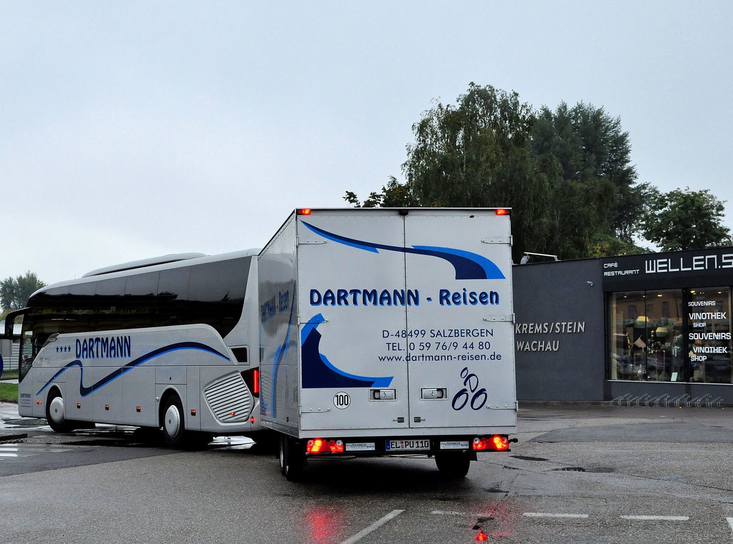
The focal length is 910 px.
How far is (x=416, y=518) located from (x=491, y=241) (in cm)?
337

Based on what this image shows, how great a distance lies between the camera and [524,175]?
2012 inches

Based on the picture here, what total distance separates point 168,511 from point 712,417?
1713cm

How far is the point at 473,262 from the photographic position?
10.5m

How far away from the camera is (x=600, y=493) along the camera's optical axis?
10.4m

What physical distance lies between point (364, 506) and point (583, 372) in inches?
919

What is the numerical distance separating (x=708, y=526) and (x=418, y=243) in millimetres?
4248

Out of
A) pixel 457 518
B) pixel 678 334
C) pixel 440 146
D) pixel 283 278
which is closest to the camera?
pixel 457 518

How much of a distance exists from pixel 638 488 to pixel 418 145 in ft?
147

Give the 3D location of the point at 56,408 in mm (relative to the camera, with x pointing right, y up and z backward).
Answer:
(-7438, -3269, -21906)

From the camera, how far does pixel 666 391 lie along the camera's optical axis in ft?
95.5

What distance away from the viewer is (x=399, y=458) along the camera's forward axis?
15.0m

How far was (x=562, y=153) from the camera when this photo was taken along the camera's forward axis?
78938mm

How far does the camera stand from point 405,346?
10.3m

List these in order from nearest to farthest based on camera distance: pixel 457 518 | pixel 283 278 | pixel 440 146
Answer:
1. pixel 457 518
2. pixel 283 278
3. pixel 440 146

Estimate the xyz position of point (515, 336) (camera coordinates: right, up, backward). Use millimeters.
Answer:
(5603, -2429, -34250)

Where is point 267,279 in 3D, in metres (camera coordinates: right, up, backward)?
(-1.40, -0.10, -12.91)

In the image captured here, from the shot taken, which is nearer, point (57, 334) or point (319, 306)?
point (319, 306)

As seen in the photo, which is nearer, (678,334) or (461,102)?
(678,334)

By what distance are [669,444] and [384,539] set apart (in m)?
9.81

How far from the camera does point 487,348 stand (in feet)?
34.2

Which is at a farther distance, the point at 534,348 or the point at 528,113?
the point at 528,113

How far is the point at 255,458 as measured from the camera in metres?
15.6
